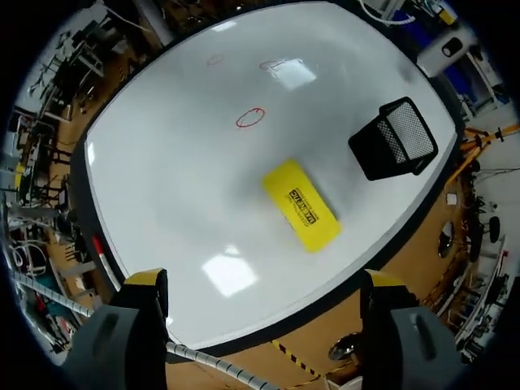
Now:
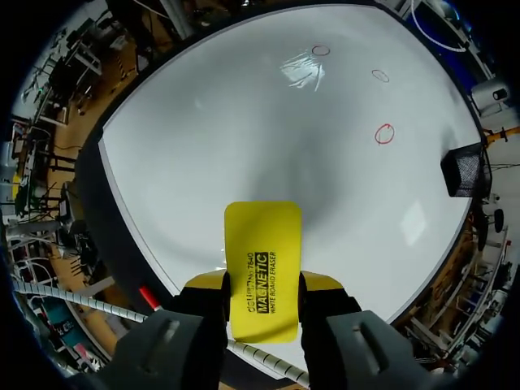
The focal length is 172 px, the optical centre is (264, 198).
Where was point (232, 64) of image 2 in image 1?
[154, 87]
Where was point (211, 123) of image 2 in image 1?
[134, 130]
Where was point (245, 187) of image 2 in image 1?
[142, 169]
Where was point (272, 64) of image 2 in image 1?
[175, 82]
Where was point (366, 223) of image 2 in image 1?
[215, 197]
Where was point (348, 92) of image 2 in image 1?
[223, 90]
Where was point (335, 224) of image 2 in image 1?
[188, 195]
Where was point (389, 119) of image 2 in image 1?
[262, 103]
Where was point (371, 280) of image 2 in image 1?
[230, 256]
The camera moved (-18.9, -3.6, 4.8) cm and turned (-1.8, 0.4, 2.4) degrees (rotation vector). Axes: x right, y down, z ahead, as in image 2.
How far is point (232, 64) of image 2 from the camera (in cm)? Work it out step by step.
Same point in image 1: (154, 87)
Lens distortion: too large to triangulate
Depth by eye: about 18.4 cm
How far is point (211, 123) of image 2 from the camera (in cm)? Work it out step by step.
Same point in image 1: (134, 130)
Lens distortion: too large to triangulate
Depth by eye: about 18.4 cm
